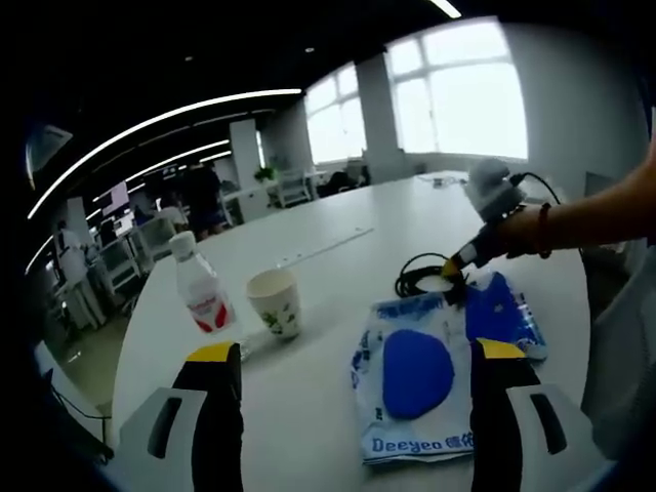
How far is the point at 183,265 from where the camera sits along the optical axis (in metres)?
0.18

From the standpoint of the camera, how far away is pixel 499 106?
1.44 metres

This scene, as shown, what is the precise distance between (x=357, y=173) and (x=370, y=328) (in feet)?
9.26

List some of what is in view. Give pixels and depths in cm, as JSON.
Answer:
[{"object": "blue packet", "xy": [415, 374], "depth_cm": 18.8}]

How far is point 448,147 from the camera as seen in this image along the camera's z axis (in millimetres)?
2180

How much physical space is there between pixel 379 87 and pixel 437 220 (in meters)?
2.90

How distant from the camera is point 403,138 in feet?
8.61

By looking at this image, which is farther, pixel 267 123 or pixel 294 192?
pixel 267 123

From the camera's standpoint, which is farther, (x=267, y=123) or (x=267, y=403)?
(x=267, y=123)

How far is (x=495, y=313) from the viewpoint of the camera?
0.23m

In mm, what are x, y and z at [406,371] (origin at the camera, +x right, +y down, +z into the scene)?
(58, 123, 194)

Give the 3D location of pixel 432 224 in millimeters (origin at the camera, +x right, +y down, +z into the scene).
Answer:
(235, -77, 589)

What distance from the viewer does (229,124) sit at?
4203 millimetres

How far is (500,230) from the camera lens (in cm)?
22.9

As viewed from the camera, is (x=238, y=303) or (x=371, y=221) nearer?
(x=238, y=303)

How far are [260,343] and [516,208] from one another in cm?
39.6

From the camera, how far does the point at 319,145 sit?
4.03 meters

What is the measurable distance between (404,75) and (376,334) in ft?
10.30
